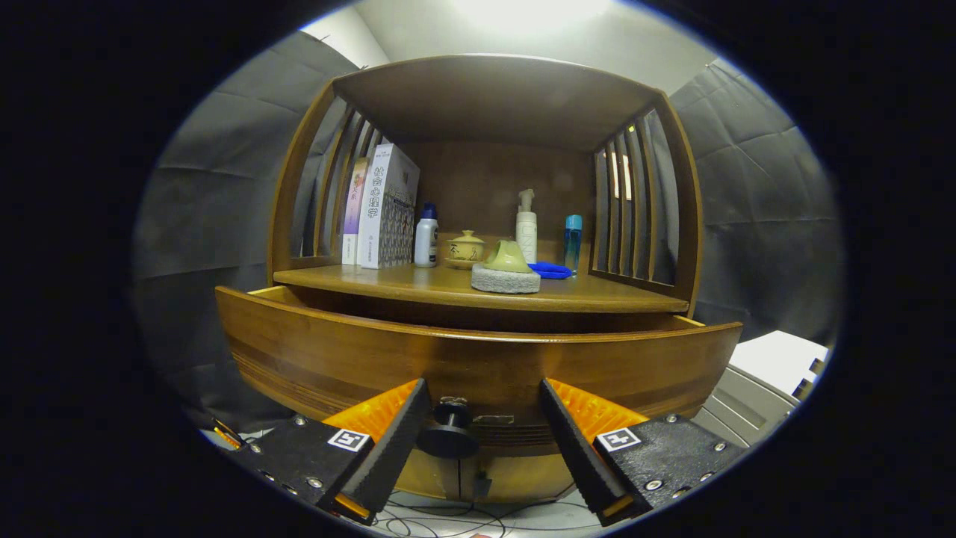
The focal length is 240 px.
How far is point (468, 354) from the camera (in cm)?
13.6
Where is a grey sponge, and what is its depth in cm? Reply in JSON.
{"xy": [489, 281], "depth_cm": 24.8}
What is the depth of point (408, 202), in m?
0.465
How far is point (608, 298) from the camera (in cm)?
24.9
